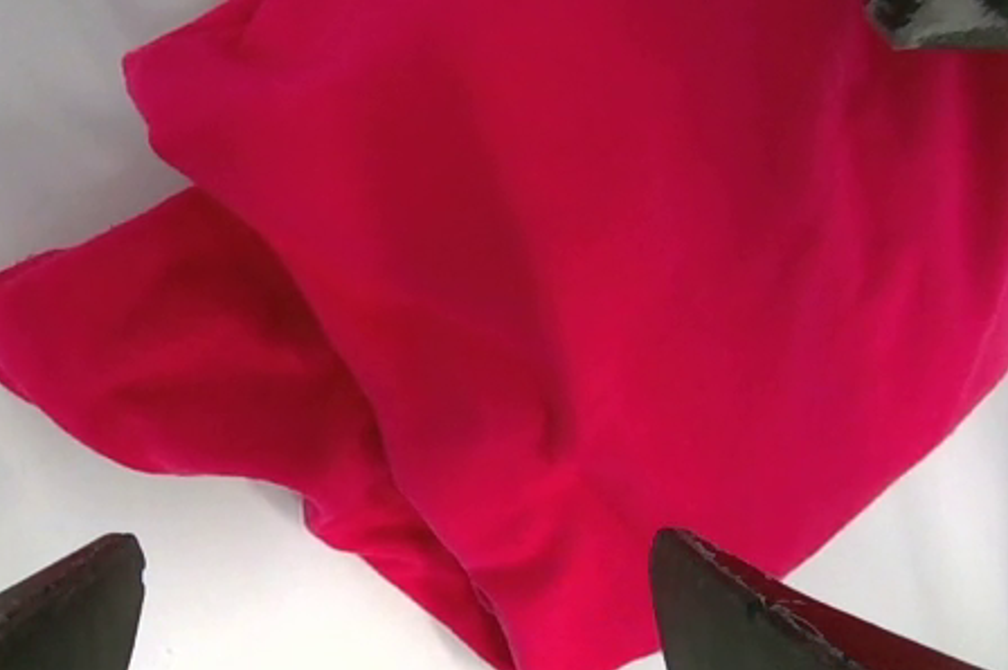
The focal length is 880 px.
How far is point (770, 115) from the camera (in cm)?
16.8
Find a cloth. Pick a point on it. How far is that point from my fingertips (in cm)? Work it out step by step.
Where the fingertips would meet: at (387, 551), depth ≈ 14.9 cm
Cloth: at (588, 124), depth ≈ 17.1 cm
Ahead = object depth - fingertip depth = 17.1 - 14.9 = 2.2 cm
Right of the fingertips ≈ 3.9 cm
Down from the fingertips ≈ -8.1 cm
Distance = sqrt(ahead^2 + right^2 + down^2) = sqrt(2.2^2 + 3.9^2 + (-8.1)^2) = 9.3 cm
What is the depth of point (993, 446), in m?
0.316
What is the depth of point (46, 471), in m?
0.203
